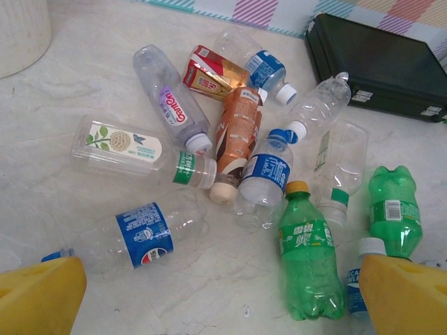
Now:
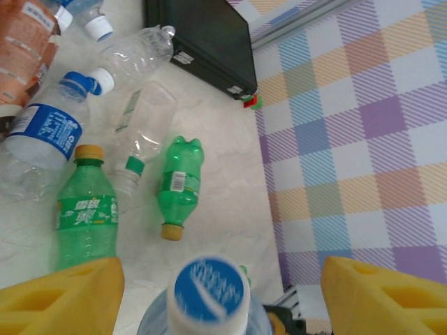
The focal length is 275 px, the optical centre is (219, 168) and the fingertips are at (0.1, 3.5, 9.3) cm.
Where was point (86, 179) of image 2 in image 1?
[298, 208]
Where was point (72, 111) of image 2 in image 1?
[280, 155]
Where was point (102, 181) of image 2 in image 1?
[312, 210]
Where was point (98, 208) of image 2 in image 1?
[312, 231]
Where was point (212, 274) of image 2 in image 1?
out of view
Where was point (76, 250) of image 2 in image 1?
[301, 271]
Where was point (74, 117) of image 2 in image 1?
[283, 159]
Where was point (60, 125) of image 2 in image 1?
[274, 166]
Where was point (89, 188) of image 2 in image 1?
[302, 216]
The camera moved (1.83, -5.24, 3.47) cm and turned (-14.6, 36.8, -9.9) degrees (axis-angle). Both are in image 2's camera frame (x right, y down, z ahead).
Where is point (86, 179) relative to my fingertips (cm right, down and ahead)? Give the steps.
Match in image 1: (298, 208)
Lens distortion: small
Corrected for the turn = (298, 208) rotated by (14.6, -36.8, 9.9) degrees = (113, 133)
Shift in y = 133 − 179 = -46 px
Pixels from centre = 133 − 168 = -35 px
Depth = (focal length × move down − pixels from centre × move ahead) ÷ shift = (275 × (-5.24) − (-35) × 3.47) ÷ (-46) = (-1441 − (-121.45)) ÷ (-46) = -1319.55 ÷ (-46) = 28.7 cm
Right of the camera = (x − centre x) × depth ÷ focal length = (86 − 219) × 28.7 ÷ 275 = -13.9 cm
Down from the camera = (y − centre y) × depth ÷ focal length = (179 − 168) × 28.7 ÷ 275 = 1.1 cm
From the fingertips = (right, down, depth) − fingertips = (-13.9, 1.1, 28.7) − (0.1, 3.5, 9.3) = (-14.0, -2.4, 19.4) cm
Between the fingers? no
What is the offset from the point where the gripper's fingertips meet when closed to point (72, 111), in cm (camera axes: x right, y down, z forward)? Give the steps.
Match in image 1: (280, 155)
Lens distortion: small
Corrected for the turn = (280, 155) rotated by (14.6, -36.8, 9.9) degrees = (102, 72)
Shift in y = 72 − 111 = -39 px
Pixels from centre = 72 − 168 = -96 px
Depth = (focal length × move down − pixels from centre × move ahead) ÷ shift = (275 × (-5.24) − (-96) × 3.47) ÷ (-39) = (-1441 − (-333.12)) ÷ (-39) = -1107.88 ÷ (-39) = 28.4 cm
Right of the camera ≈ -15.3 cm
Down from the camera ≈ -6.0 cm
From the fingertips = (right, down, depth) − fingertips = (-15.3, -6.0, 28.4) − (0.1, 3.5, 9.3) = (-15.4, -9.5, 19.1) cm
Between the fingers? no
